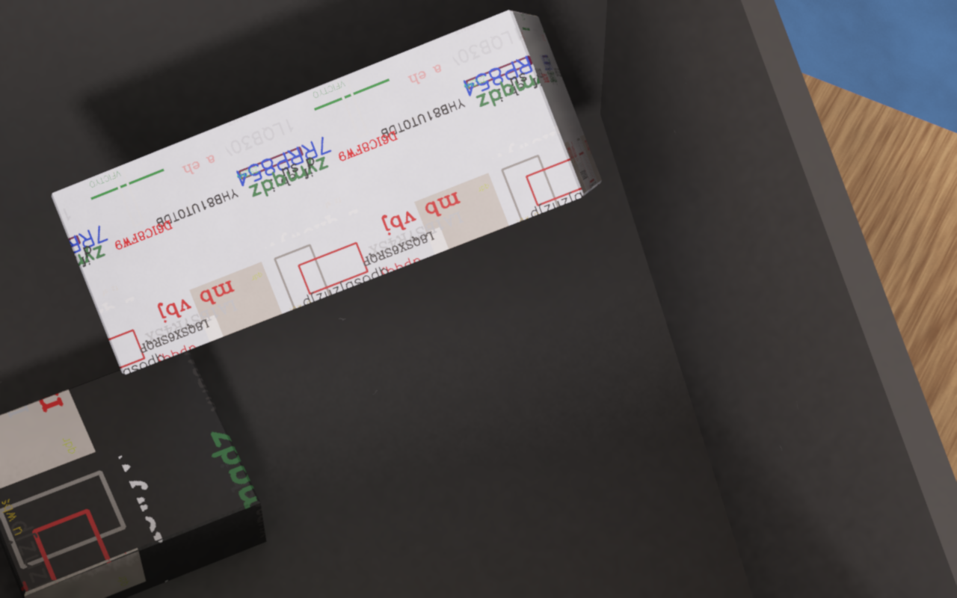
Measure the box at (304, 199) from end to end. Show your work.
Actual size ≈ 17.2 cm
Edges: (87, 286), (567, 94)
Apparent size = √((567 − 87)² + (286 − 94)²) = 517 px
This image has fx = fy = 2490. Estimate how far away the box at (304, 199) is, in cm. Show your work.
Distance from the camera = focal length × actual size ÷ apparent size = 2490 × 17.2 ÷ 517 = 82.8 cm
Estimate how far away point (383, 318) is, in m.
0.918
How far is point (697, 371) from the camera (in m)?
0.877
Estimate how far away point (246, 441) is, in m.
0.889
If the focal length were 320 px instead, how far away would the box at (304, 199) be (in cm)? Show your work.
Distance from the camera = focal length × actual size ÷ apparent size = 320 × 17.2 ÷ 517 = 10.6 cm
